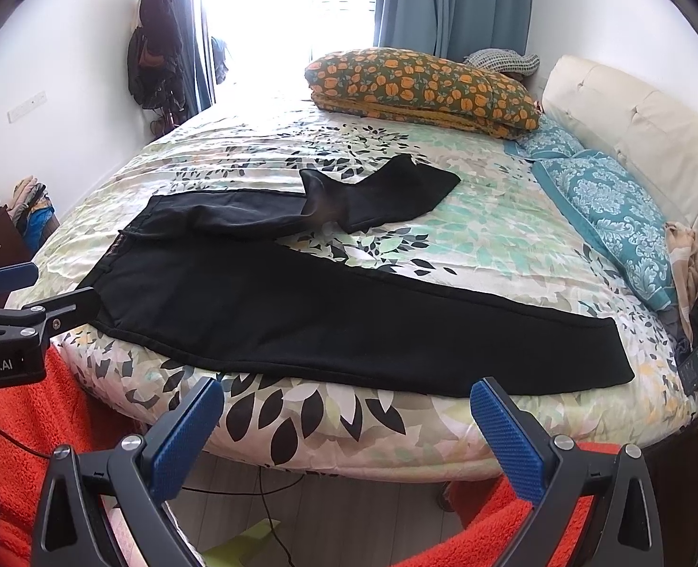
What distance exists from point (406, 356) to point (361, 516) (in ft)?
1.630

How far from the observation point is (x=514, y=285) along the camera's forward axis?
420 mm

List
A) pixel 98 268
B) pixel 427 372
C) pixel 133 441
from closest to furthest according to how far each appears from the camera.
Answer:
pixel 133 441, pixel 427 372, pixel 98 268

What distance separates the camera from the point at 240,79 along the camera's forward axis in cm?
265.9

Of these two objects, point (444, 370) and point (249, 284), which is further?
point (249, 284)

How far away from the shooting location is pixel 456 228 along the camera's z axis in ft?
1.745

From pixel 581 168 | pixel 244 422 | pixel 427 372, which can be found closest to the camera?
pixel 244 422

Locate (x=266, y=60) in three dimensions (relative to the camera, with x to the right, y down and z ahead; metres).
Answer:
(-0.883, -2.448, 2.413)

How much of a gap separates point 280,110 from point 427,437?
1.282 m

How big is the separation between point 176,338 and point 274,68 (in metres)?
3.243

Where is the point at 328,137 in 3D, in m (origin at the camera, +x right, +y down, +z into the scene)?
(-0.064, -0.463, 0.843)

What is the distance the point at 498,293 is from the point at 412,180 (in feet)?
1.023

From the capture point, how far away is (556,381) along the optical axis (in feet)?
0.960

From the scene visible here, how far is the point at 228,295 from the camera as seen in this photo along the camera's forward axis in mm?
368

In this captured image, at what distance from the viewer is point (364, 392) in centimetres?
29.2

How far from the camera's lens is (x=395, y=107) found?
992 millimetres

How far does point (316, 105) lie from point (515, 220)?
0.950 m

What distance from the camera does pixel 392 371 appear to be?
0.995 feet

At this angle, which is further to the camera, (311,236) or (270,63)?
(270,63)

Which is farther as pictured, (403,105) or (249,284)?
(403,105)

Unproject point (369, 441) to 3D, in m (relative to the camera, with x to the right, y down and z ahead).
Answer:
(0.021, 0.158, 0.263)

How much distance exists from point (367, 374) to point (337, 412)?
0.052 m

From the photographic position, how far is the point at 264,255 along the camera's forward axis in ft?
1.376
